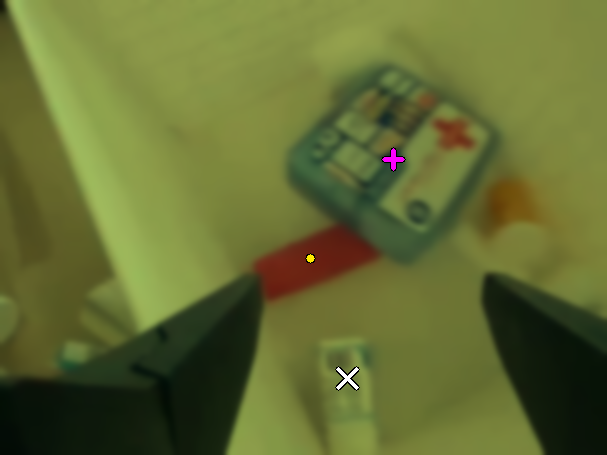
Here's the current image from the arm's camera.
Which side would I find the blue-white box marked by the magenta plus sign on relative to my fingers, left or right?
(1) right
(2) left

1

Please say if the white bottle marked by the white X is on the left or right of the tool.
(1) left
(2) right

1

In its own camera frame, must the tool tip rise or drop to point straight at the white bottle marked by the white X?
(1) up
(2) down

2

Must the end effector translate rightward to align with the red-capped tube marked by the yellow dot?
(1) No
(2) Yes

1

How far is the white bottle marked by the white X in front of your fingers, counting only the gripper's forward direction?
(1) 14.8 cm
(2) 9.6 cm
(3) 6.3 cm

1

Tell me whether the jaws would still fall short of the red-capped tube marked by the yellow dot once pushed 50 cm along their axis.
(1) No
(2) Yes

1

